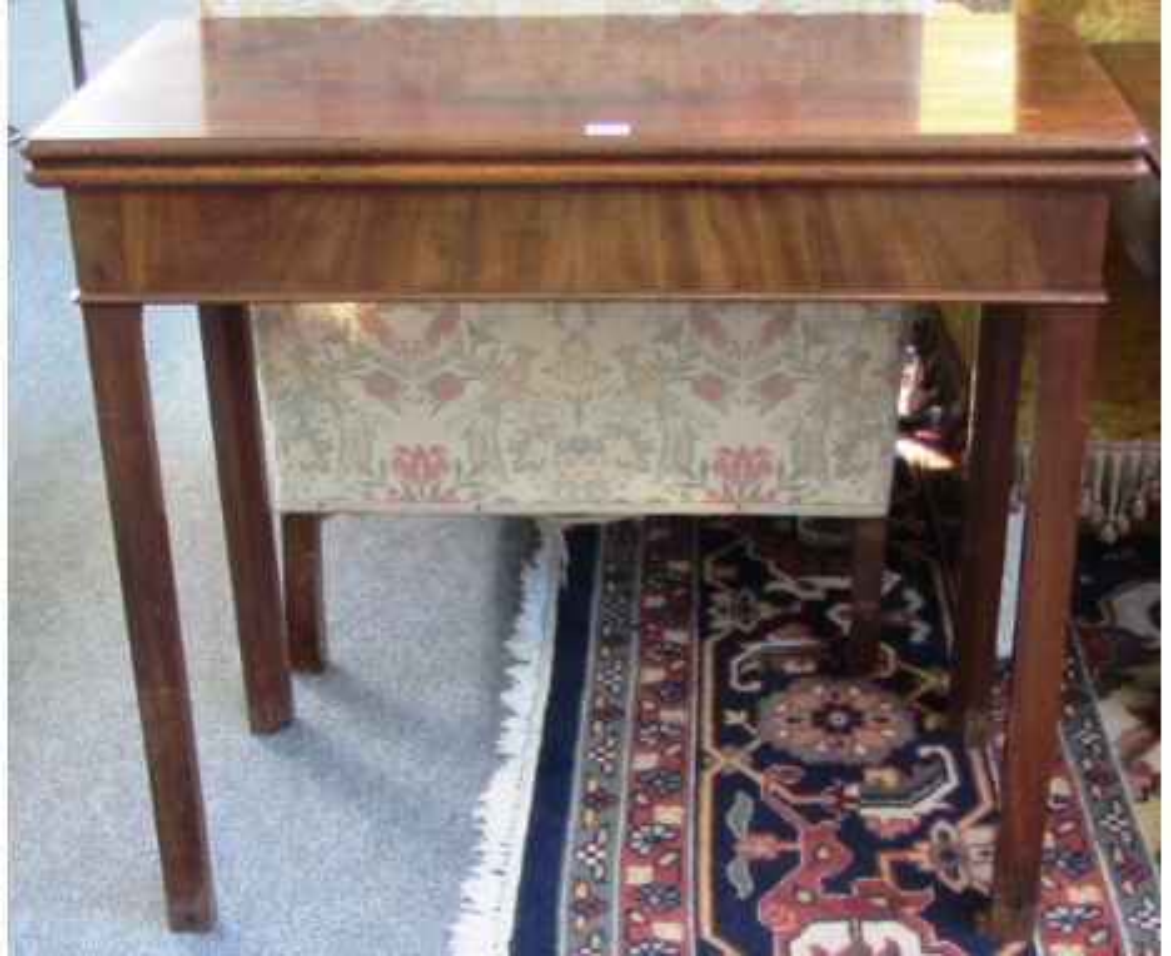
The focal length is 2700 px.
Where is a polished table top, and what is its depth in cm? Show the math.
Location: (596, 93)
Edge pixels: (33, 138), (1107, 86)
Apparent size = √((1107 − 33)² + (138 − 86)²) = 1075 px
Real size ≈ 88.0 cm
Distance = focal length × real size ÷ apparent size = 2700 × 88.0 ÷ 1075 = 221.0 cm
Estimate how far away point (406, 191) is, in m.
2.12
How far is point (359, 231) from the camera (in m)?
2.13
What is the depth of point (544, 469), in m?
2.61
